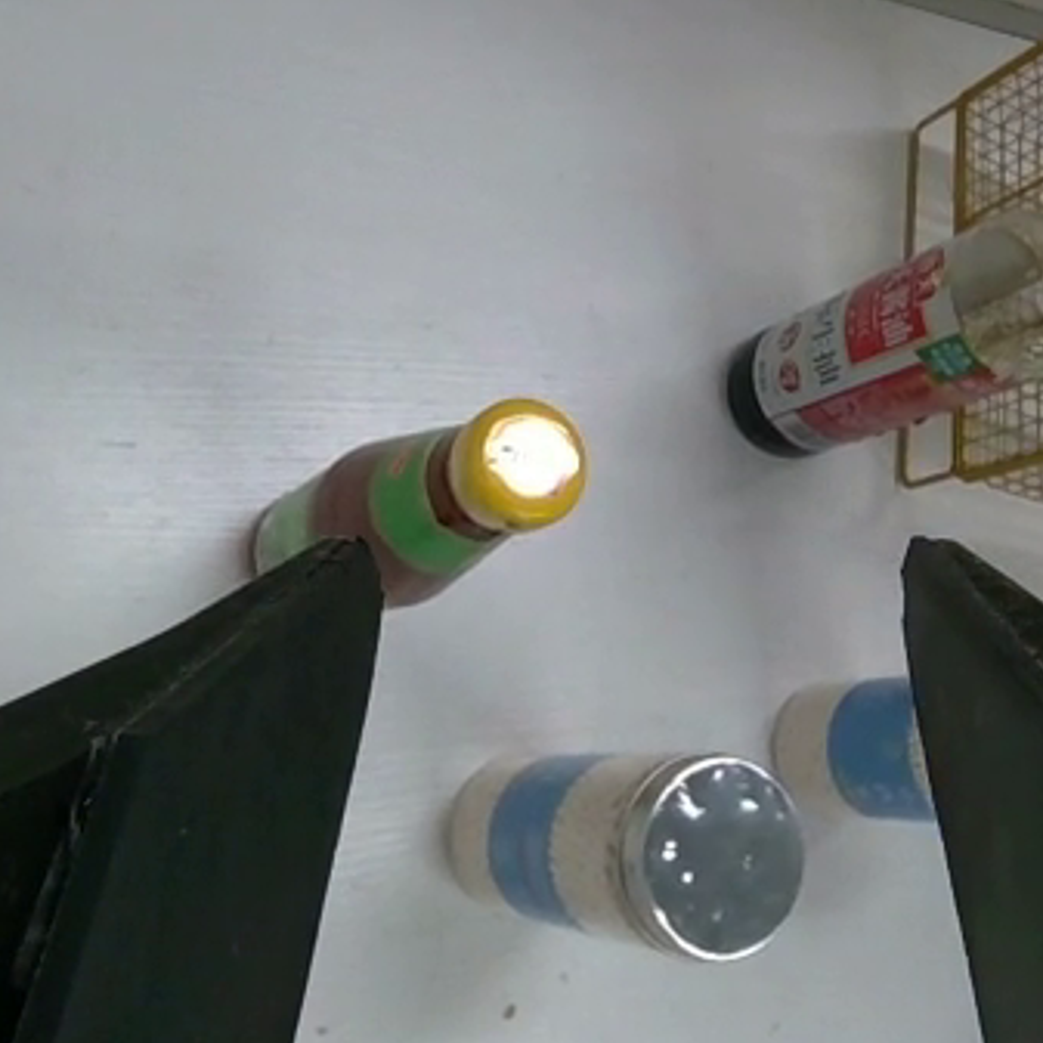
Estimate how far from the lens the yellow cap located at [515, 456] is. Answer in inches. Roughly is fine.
12
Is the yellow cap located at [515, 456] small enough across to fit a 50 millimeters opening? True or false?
true
